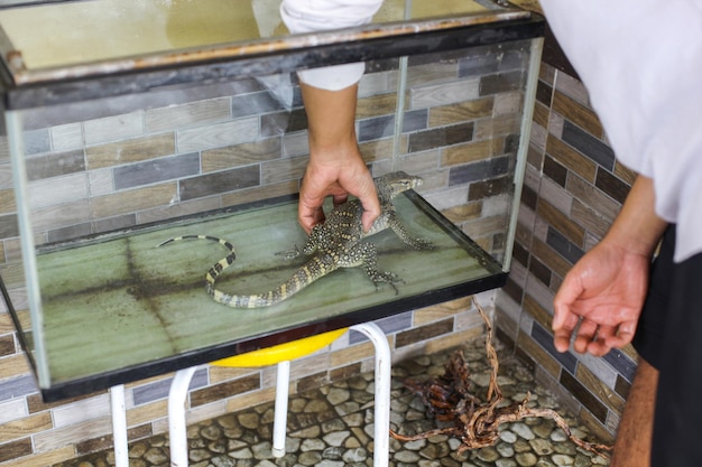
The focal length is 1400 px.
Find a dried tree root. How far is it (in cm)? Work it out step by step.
Pixel: (476, 412)
Edge pixels: (406, 383), (610, 446)
Span in pixels = √((610 − 406)² + (446 − 383)²) = 214 px
Actual span ≈ 52.7 cm
Distance = focal length × actual span / span in pixels = 1400 × 52.7 / 214 = 344.8 cm
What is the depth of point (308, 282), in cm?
255.0
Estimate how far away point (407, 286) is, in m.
2.599
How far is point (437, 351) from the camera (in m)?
3.835
